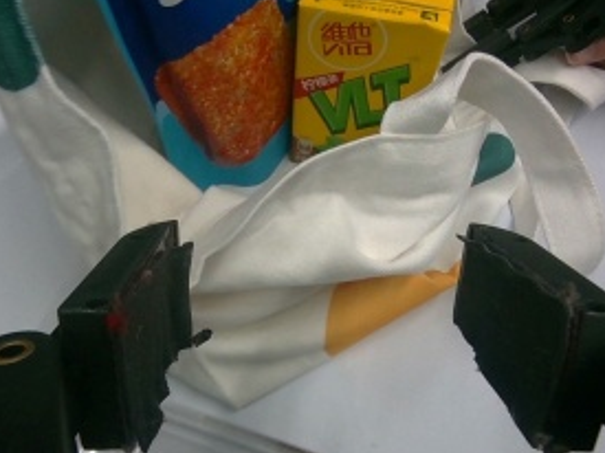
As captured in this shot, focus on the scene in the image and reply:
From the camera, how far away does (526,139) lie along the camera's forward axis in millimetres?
208

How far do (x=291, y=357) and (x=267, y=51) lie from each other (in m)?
0.14

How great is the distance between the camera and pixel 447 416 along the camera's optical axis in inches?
8.72

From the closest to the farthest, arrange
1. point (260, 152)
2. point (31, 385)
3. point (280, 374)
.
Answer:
1. point (31, 385)
2. point (280, 374)
3. point (260, 152)

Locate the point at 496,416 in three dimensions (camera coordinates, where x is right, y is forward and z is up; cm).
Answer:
(8.9, 22.2, -8.8)

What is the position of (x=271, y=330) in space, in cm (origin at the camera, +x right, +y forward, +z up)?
(-1.4, 21.0, -4.6)

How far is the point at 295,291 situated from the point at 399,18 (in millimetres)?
121

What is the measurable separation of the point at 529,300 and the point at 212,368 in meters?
0.16

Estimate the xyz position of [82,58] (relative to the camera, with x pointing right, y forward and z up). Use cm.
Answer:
(-8.8, 18.7, 6.7)

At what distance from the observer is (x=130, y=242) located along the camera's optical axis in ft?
0.30

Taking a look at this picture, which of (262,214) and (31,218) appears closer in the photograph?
(262,214)

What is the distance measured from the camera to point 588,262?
0.21m

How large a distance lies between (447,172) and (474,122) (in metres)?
0.03

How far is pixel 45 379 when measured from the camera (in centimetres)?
6.1

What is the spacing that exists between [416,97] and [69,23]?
0.434 ft

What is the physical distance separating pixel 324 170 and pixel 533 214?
0.15 metres

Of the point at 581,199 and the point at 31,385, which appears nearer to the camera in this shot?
the point at 31,385

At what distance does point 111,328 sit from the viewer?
0.07 metres

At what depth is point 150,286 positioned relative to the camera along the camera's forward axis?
8.2cm

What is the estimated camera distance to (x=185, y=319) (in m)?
0.10

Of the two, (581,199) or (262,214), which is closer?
(262,214)

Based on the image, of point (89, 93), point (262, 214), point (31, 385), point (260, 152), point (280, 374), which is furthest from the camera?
point (260, 152)

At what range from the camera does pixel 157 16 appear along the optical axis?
0.547ft
